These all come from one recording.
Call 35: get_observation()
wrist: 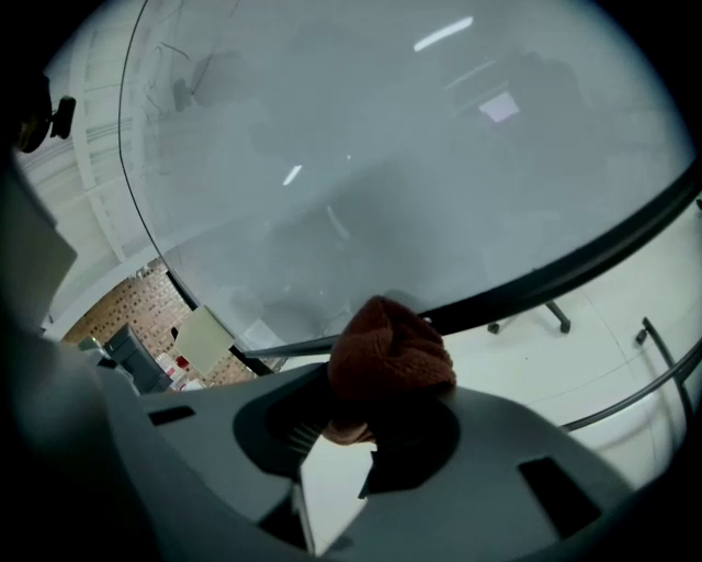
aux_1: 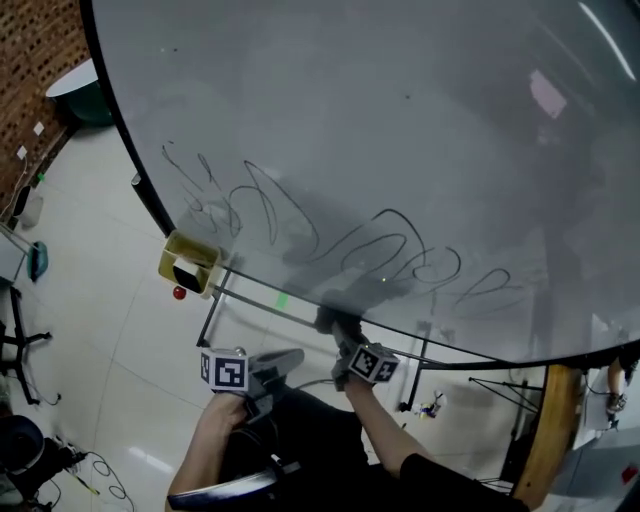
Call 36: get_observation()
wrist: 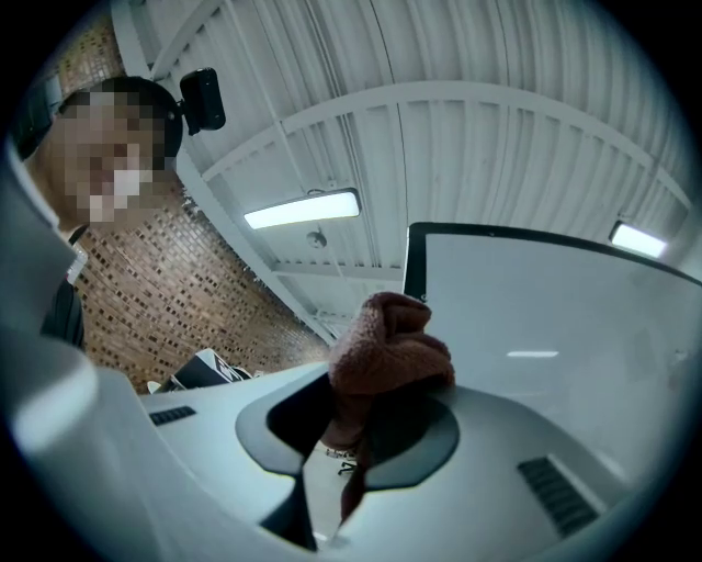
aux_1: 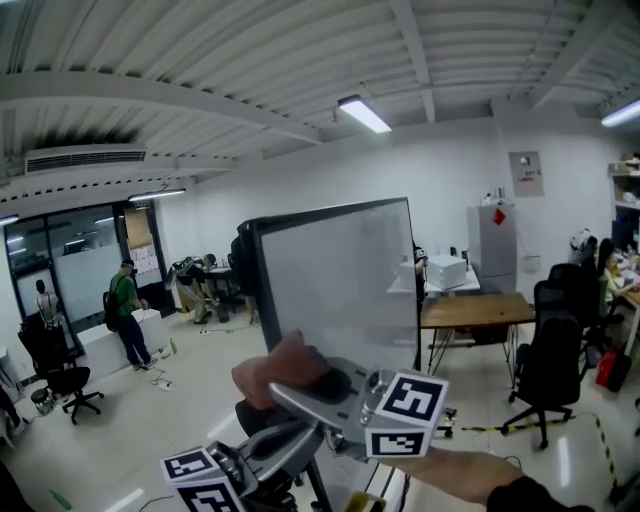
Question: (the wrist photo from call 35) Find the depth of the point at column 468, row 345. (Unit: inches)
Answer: 30 inches.

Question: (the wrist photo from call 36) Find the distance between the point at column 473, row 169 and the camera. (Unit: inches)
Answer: 34 inches.

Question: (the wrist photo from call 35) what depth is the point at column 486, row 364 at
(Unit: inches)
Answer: 26 inches.

